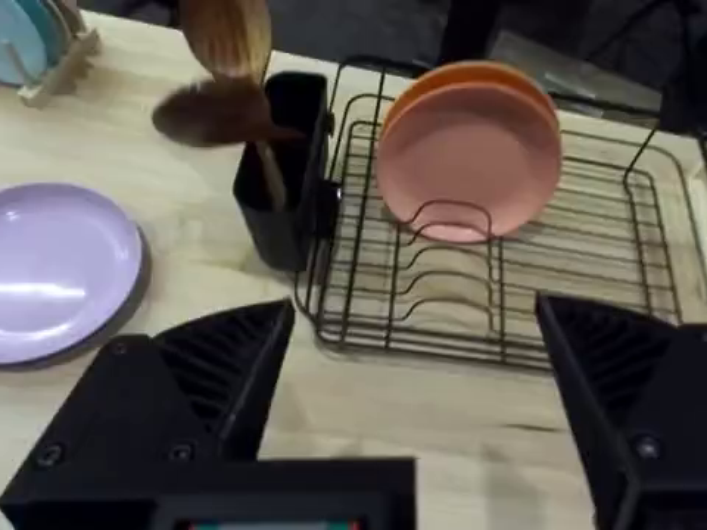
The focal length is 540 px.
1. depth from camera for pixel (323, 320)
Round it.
51 centimetres
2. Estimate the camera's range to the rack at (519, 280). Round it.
55 centimetres
